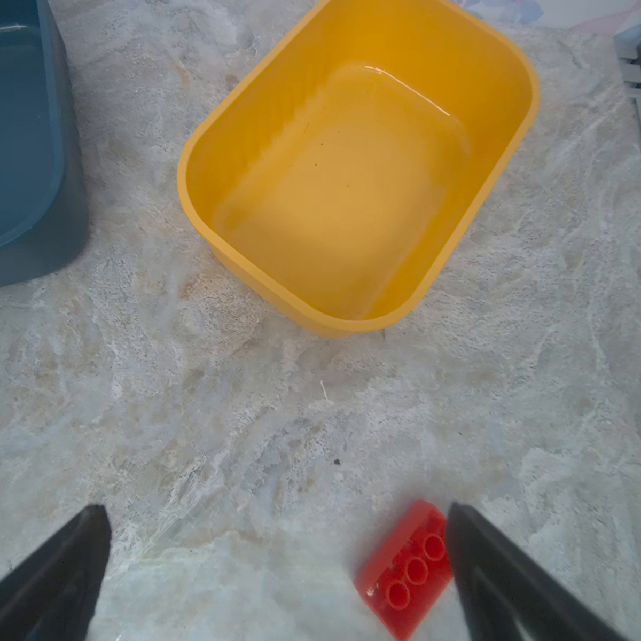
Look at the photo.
So, is the yellow tub at x=342, y=165 currently left of my fingers?
a. No
b. Yes
=> a
Taking the yellow tub at x=342, y=165 as the starting point, is the red studded plastic brick at x=403, y=579 up or down in the frame?
a. down
b. up
=> a
Is it necessary for the red studded plastic brick at x=403, y=579 to move right to become aligned with the motionless gripper?
a. Yes
b. No
=> b
